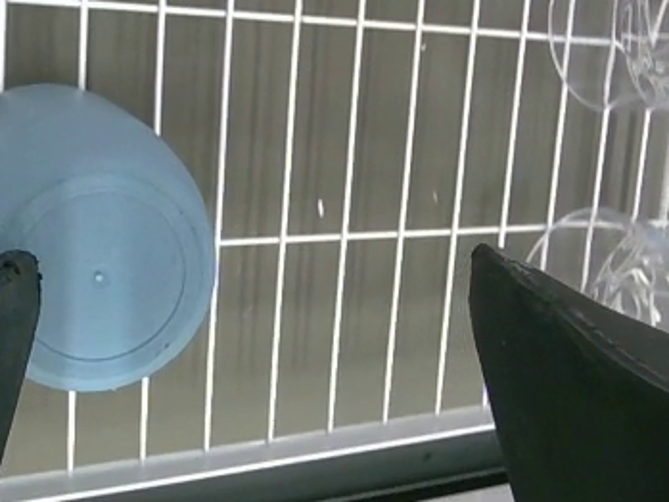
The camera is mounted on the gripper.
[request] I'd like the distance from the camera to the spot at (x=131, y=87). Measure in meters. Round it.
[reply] 0.29 metres.
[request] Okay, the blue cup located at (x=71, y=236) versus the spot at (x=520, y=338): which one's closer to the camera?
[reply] The spot at (x=520, y=338).
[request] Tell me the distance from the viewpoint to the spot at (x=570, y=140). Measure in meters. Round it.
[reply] 0.40 metres.
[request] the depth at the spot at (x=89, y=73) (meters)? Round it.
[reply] 0.28 metres.
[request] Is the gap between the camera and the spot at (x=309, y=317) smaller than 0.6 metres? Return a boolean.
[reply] True
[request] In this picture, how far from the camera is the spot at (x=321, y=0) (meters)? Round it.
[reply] 0.32 metres.
